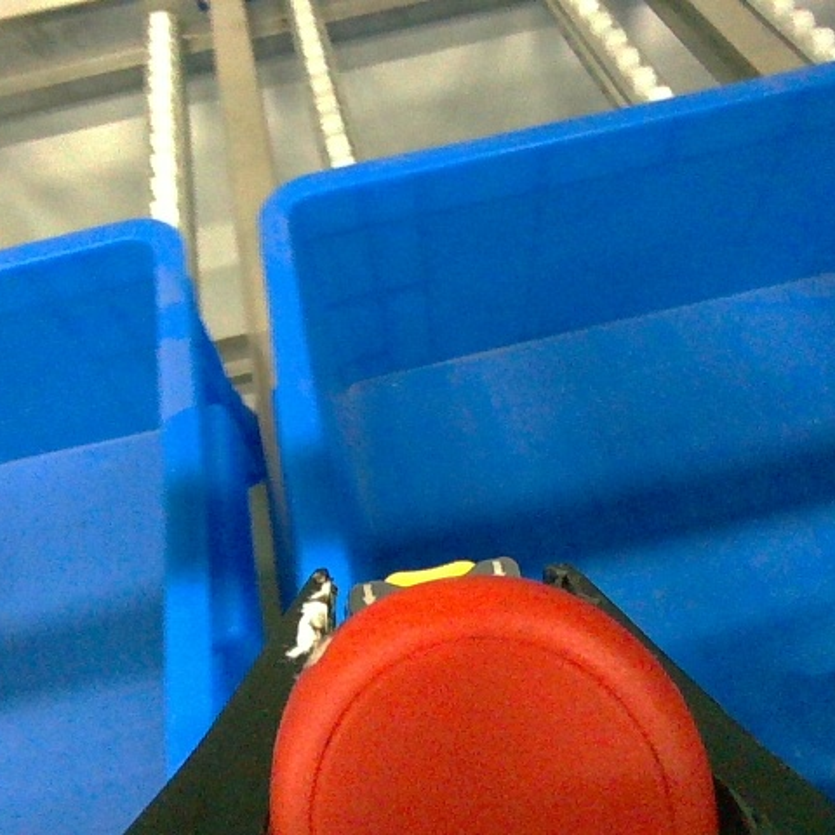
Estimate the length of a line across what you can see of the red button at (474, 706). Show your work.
Actual span ≈ 3.6 cm
Edge pixels: (287, 706), (686, 706)
Span in the image = 686 - 287 = 399 px
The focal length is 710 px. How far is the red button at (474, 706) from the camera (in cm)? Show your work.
Depth = focal length · actual span / span in the image = 710 · 3.6 / 399 = 6.4 cm
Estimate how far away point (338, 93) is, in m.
0.72
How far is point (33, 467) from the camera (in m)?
0.46
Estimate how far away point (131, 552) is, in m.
0.42
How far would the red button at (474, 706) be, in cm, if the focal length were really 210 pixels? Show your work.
Depth = focal length · actual span / span in the image = 210 · 3.6 / 399 = 1.9 cm
